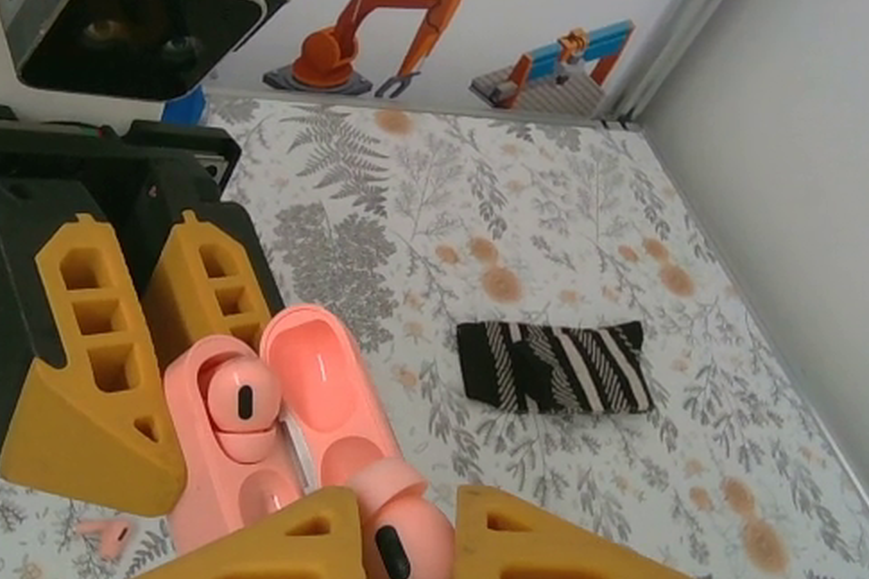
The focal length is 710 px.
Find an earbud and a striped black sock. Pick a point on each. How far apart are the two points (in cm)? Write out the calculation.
Earbud: pixel (242, 397), depth: about 14.4 cm
Striped black sock: pixel (520, 368), depth: about 57.4 cm
Difference in the image plane: about 13.8 cm
Depth difference = 57.4 - 14.4 = 43.0 cm
Distance = sqrt(difference in the image plane^2 + depth difference^2) = sqrt(13.8^2 + 43.0^2) = 45.2 cm
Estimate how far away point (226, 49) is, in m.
0.162
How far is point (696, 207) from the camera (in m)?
0.817
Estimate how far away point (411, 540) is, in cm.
8.7
